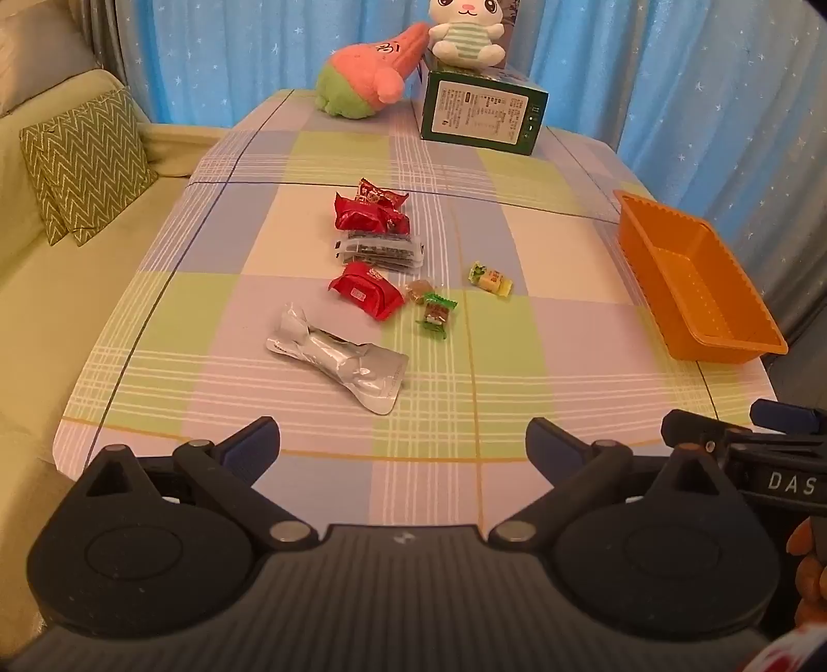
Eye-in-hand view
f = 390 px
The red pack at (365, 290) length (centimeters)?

5.9cm.

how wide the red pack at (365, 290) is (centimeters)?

3.6cm.

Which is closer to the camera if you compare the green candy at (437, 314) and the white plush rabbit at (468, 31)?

The green candy.

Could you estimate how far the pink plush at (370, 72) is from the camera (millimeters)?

562mm.

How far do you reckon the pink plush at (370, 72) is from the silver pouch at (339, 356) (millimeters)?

538mm.

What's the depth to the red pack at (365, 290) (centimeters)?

34.1cm.

